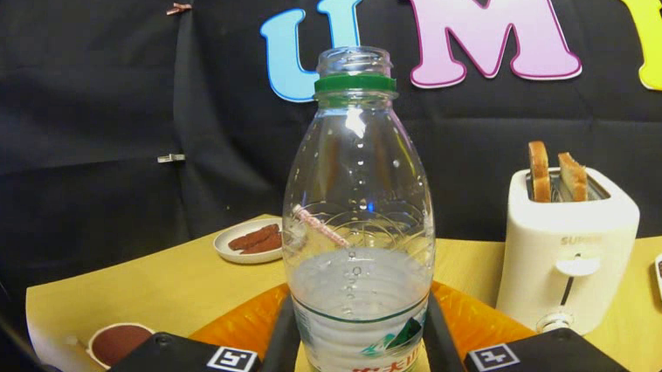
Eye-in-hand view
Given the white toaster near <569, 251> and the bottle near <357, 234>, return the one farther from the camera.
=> white toaster
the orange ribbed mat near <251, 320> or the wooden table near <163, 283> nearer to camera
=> orange ribbed mat
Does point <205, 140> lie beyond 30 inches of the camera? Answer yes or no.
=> Yes
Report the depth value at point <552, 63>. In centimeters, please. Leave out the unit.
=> 34.5
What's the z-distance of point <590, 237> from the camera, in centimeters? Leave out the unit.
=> 13.4
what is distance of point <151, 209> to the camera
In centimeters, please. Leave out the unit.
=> 94.3
